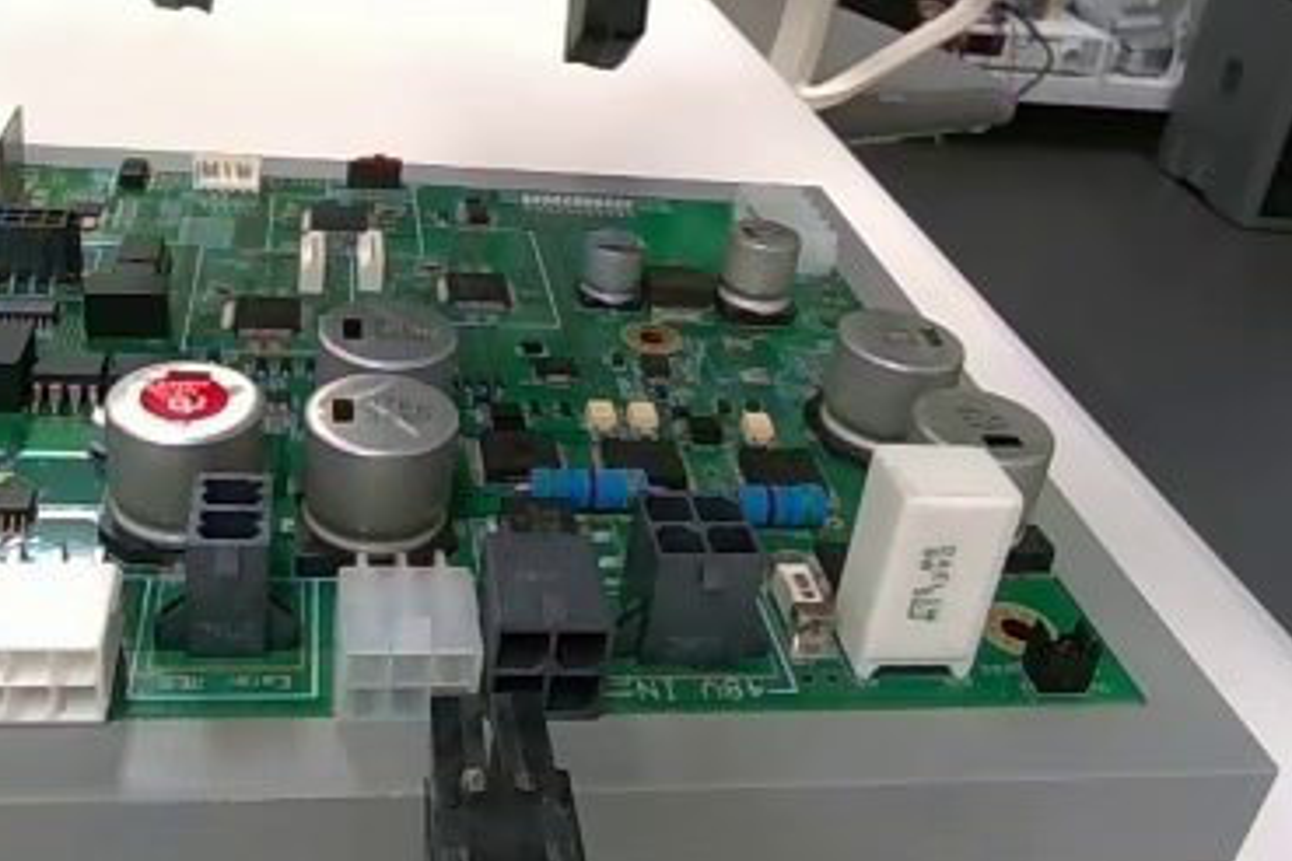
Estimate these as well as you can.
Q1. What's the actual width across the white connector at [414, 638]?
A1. 1.5 cm.

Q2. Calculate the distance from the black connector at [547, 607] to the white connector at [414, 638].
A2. 1.4 cm.

